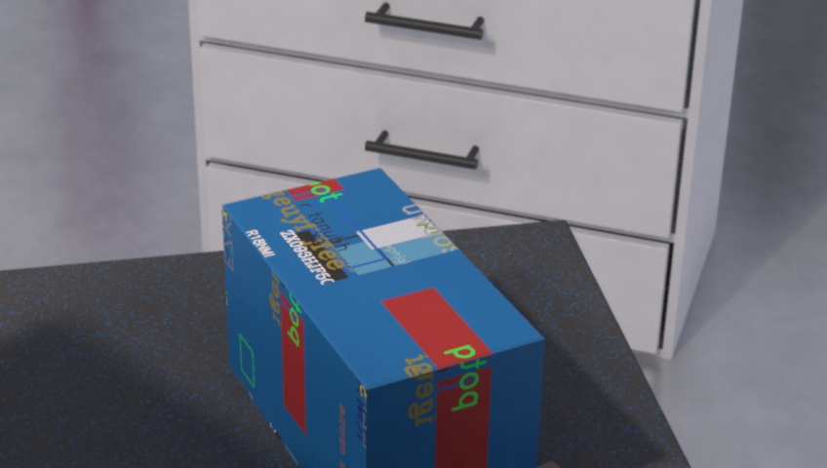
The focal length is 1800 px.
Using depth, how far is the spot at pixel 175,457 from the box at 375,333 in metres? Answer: roughly 0.112 metres
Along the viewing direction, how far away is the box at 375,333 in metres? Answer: roughly 0.612 metres
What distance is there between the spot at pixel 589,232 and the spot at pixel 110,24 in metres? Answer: roughly 0.982 metres
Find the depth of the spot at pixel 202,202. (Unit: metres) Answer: roughly 1.957 metres
